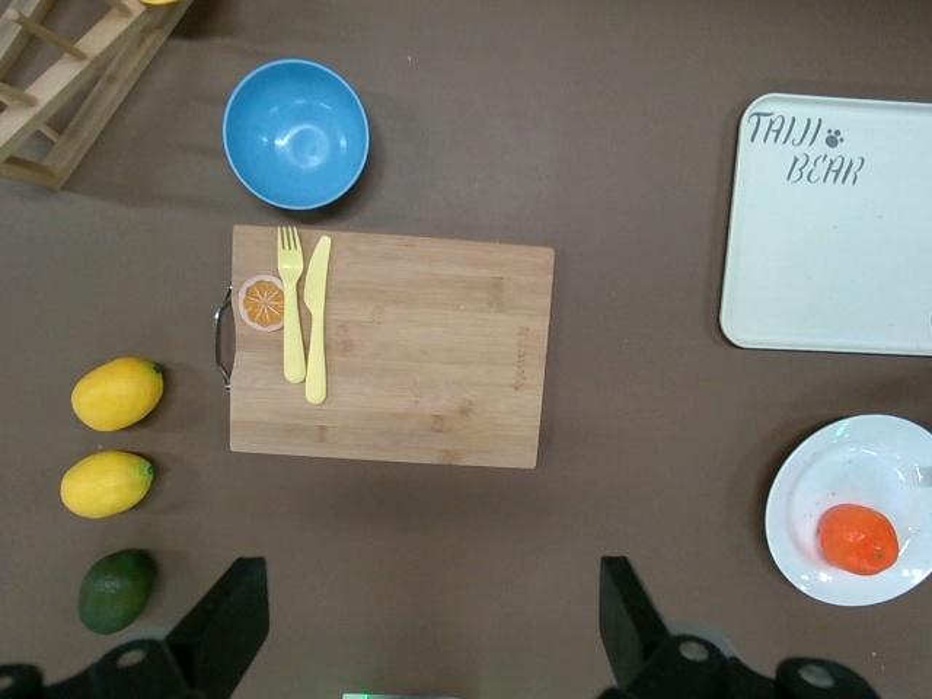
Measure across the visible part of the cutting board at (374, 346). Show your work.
Actual span ≈ 32.2 cm
Edges: (235, 337), (544, 358)
Span in pixels = √((544 − 235)² + (358 − 337)²) = 310 px
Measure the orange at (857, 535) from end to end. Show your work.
Actual span ≈ 7.2 cm
Edges: (857, 506), (857, 573)
Span in pixels = 573 − 506 = 67 px
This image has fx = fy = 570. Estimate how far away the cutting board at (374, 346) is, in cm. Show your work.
Distance from the camera = focal length × actual span / span in pixels = 570 × 32.2 / 310 = 59.2 cm
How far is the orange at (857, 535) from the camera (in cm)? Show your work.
Distance from the camera = focal length × actual span / span in pixels = 570 × 7.2 / 67 = 61.3 cm
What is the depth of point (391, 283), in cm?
58.1
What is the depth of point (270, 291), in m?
0.574
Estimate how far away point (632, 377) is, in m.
0.620
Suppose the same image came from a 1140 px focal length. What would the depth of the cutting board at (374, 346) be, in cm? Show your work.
Distance from the camera = focal length × actual span / span in pixels = 1140 × 32.2 / 310 = 118.4 cm
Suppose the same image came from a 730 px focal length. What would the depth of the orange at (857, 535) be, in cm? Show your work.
Distance from the camera = focal length × actual span / span in pixels = 730 × 7.2 / 67 = 78.4 cm
